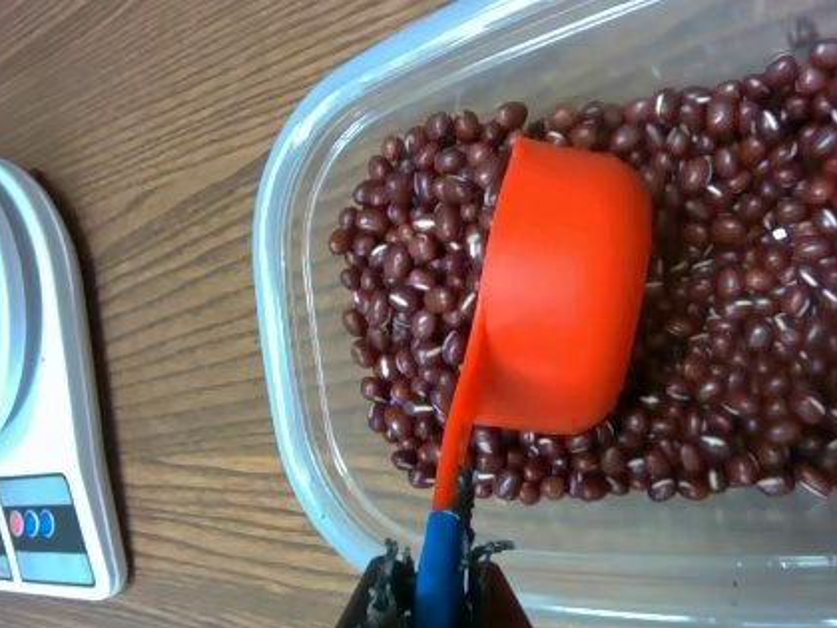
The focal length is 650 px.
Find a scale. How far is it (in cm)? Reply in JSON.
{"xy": [14, 479], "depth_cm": 31.2}
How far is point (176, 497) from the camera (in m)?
0.285
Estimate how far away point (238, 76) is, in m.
0.255
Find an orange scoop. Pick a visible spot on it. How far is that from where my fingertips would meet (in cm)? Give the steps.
Where the fingertips would meet: at (453, 594), depth ~ 9.5 cm
Orange scoop: at (568, 242), depth ~ 11.6 cm
Forward = object depth - fingertip depth = 11.6 - 9.5 = 2.1 cm
Right of the fingertips ~ 2.1 cm
Down from the fingertips ~ -5.5 cm
Distance = sqrt(forward**2 + right**2 + down**2) = sqrt(2.1**2 + 2.1**2 + (-5.5)**2) = 6.3 cm
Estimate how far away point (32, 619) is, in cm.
35.3
